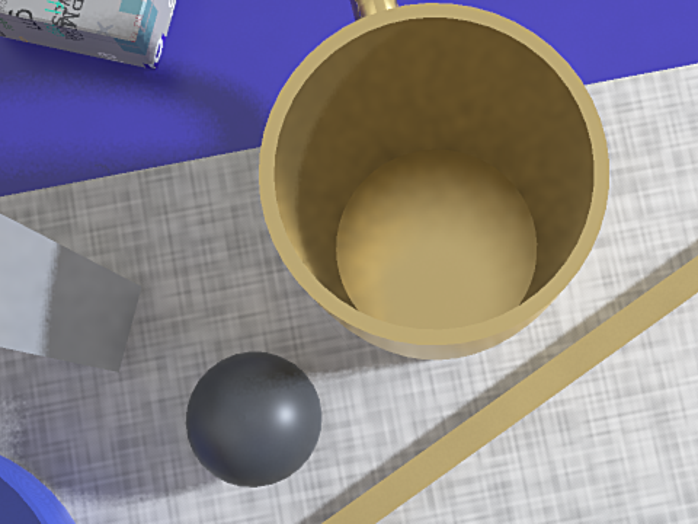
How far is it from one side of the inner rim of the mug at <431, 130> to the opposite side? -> 2.9 in.
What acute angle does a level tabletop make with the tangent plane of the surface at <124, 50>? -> 90°.
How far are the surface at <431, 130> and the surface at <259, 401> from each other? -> 3.8 in.
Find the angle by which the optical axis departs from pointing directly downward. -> 10°.
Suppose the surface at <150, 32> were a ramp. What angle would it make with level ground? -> 90°.
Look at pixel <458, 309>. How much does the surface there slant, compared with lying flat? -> 0°.
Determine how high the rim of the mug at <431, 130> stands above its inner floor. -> 4.0 in.
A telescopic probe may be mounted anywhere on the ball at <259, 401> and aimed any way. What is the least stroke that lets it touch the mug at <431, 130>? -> 0.8 in.
